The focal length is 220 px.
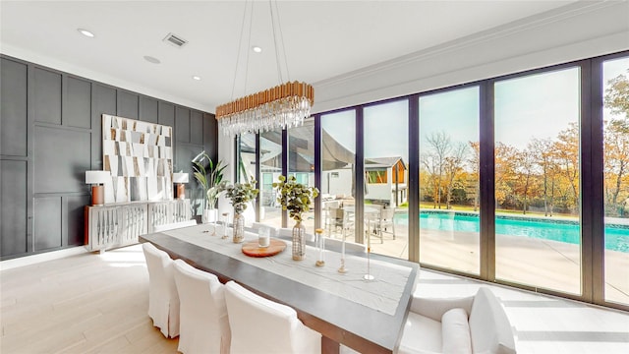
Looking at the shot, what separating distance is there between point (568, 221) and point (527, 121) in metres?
1.20

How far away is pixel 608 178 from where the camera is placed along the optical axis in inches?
89.9

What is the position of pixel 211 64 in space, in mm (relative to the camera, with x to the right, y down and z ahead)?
(-1584, -1736, 3463)

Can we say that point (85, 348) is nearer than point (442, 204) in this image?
Yes

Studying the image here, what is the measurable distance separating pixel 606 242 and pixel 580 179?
66cm

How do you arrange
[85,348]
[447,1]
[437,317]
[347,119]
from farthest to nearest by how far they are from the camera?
[347,119] > [447,1] > [85,348] > [437,317]

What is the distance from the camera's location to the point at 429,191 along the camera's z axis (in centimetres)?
322

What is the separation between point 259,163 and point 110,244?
9.84 ft

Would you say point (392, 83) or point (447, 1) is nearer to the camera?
point (447, 1)

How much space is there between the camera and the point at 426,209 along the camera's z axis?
3.23 meters

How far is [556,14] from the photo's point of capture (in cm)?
230

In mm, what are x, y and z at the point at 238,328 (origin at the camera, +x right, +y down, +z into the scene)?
(-404, 805, 1189)

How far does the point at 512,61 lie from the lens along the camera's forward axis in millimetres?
2576

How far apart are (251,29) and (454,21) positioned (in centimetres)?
228

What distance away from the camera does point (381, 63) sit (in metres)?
3.36

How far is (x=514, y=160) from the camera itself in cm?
274

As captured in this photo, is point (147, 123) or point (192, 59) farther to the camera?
point (147, 123)

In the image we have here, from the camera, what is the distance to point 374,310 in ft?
3.70

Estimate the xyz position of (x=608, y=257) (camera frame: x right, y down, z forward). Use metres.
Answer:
(2.99, 0.81, 2.28)

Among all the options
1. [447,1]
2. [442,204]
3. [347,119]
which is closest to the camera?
[447,1]

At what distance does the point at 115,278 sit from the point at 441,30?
5.06 meters

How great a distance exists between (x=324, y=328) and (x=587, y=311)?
2976mm

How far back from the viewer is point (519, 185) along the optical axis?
107 inches
